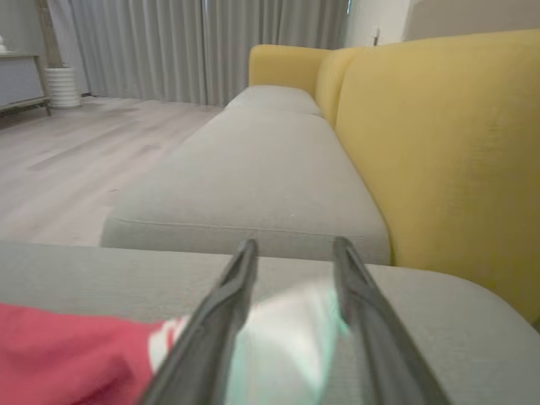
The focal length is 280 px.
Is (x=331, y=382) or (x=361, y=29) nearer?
(x=331, y=382)

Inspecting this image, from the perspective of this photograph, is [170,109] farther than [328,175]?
Yes

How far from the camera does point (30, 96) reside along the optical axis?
7.772ft

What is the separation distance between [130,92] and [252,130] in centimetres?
315.4

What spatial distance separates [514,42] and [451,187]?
8.11 inches

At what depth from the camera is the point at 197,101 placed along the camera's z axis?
11.474ft

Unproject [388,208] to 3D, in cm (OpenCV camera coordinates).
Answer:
(25.6, 1.3, 58.4)

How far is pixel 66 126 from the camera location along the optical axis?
2271 mm

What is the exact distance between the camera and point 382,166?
662mm

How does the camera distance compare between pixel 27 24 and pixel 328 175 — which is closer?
pixel 328 175

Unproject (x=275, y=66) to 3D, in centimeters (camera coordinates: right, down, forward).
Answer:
(5.6, -117.1, 249.6)

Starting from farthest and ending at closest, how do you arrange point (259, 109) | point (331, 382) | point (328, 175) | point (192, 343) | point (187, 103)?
point (187, 103), point (259, 109), point (328, 175), point (331, 382), point (192, 343)

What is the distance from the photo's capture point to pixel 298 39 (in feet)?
10.34

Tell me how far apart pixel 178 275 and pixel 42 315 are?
0.12 meters

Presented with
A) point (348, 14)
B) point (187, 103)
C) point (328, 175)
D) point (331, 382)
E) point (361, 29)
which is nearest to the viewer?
point (331, 382)

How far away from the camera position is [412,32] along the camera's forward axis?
132.2 cm

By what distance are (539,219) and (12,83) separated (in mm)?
3075

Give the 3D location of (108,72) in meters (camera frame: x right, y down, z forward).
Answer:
(-1.844, -1.489, 3.407)

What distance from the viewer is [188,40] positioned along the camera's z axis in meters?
3.22

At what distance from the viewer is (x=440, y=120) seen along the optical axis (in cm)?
44.1

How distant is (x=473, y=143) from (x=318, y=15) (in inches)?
129.62

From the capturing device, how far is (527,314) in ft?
1.53

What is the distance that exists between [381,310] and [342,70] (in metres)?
1.54
